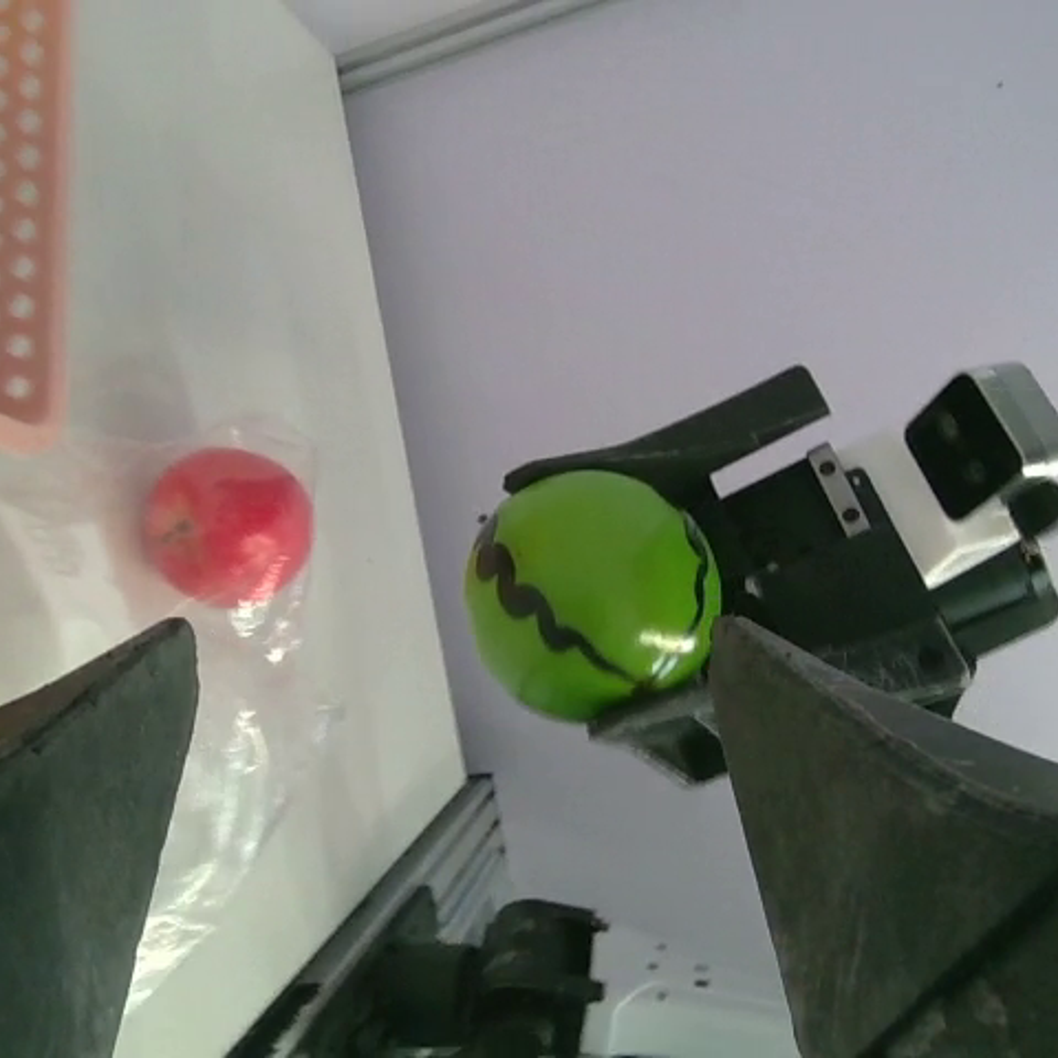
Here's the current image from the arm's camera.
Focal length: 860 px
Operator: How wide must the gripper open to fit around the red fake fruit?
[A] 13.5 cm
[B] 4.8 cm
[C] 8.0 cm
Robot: [C]
